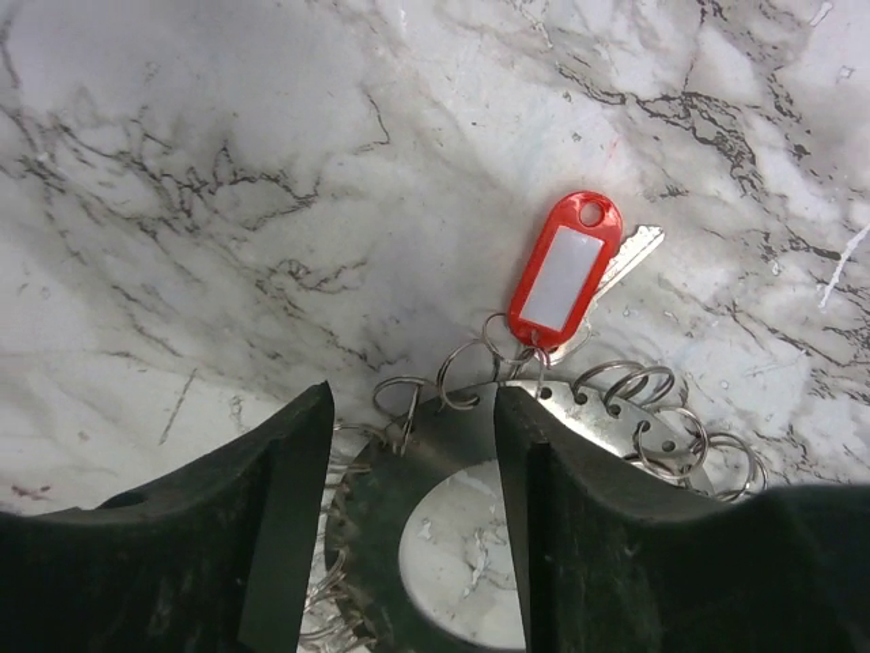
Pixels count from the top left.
Input: how long the red-tagged key at (572, 252) is in cm? Format: JSON
Output: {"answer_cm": 4.9}
Input: I'm wondering whether the red-tagged key at (572, 252) is less wide than 0.9 centimeters. Format: JSON
Output: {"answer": false}
Input: please estimate depth for the red-tagged key at (572, 252)
Answer in cm. Format: JSON
Output: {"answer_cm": 15.7}
